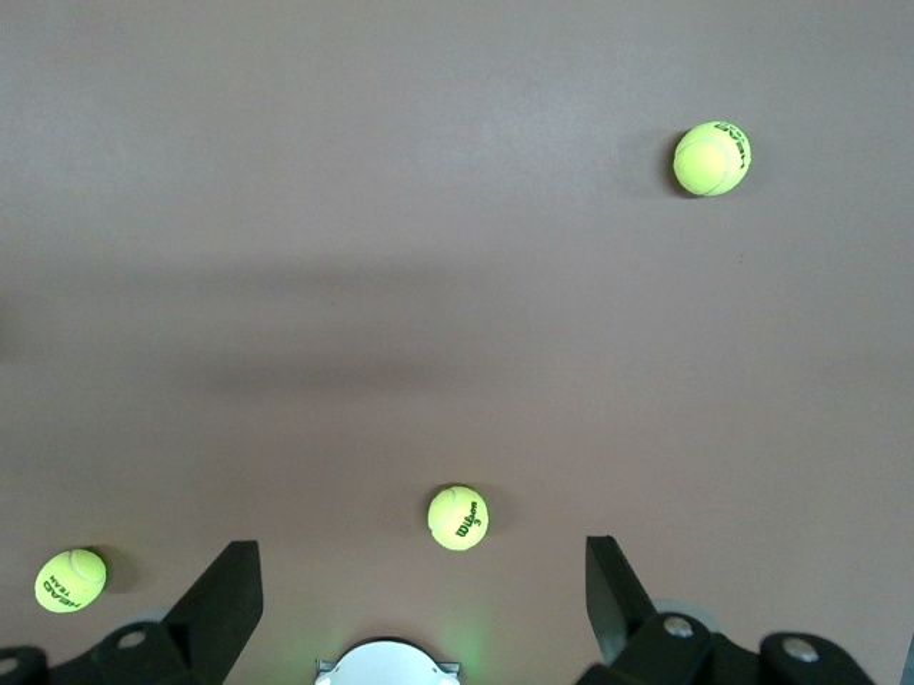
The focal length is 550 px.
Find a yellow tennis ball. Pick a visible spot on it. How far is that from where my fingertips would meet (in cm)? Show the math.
Where the fingertips would meet: at (424, 545), depth ≈ 16.4 cm
Yellow tennis ball: at (711, 157), depth ≈ 49.8 cm
Ahead = object depth − fingertip depth = 49.8 − 16.4 = 33.4 cm
Right of the fingertips ≈ 23.9 cm
Down from the fingertips ≈ -23.0 cm
Distance = √(ahead² + right² + down²) = √(33.4² + 23.9² + (-23.0)²) = 47.1 cm
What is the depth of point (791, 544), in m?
0.670
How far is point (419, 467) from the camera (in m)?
0.643
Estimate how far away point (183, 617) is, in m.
0.114
